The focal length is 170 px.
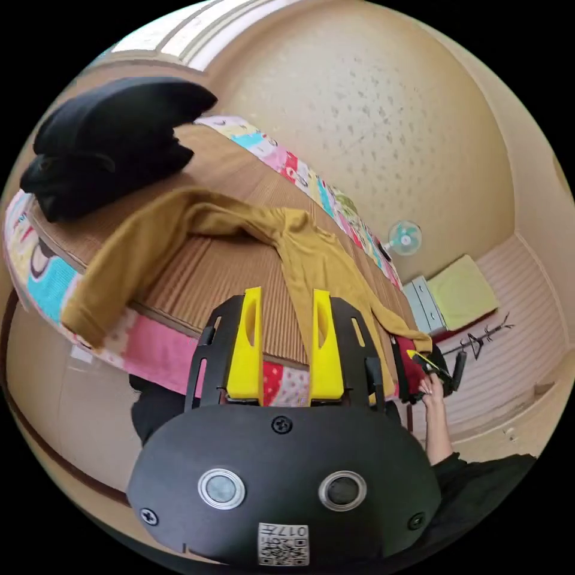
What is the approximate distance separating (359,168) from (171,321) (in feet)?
5.875

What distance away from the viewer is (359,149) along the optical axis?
1105 millimetres

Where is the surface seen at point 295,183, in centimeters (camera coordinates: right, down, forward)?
(2.9, -60.4, 81.4)

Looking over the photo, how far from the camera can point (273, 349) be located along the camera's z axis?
279 millimetres

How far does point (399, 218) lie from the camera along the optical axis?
1574 mm

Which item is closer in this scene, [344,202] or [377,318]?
[377,318]

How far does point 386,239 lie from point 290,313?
78.23 inches

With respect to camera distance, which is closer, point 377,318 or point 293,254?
point 293,254

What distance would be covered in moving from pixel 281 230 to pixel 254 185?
0.219 meters

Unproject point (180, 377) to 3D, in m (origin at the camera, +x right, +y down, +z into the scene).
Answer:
(-0.148, 0.113, 0.182)

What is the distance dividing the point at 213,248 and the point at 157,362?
0.217 metres

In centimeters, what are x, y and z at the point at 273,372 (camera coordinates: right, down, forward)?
(-2.8, 13.3, 26.5)

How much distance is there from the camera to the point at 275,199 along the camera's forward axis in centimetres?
55.5

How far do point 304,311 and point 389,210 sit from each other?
1812mm

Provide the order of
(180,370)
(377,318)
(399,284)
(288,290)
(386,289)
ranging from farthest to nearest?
(399,284) > (386,289) > (377,318) > (288,290) > (180,370)

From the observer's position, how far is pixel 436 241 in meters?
1.698

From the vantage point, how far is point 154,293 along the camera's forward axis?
192mm

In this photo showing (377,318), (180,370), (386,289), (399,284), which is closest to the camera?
(180,370)

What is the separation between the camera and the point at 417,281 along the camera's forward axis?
2.192m

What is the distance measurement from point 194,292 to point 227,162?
0.521 m

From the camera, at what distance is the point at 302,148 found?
1.155 meters

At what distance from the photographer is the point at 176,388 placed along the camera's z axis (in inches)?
7.03

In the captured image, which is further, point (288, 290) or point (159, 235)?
point (288, 290)
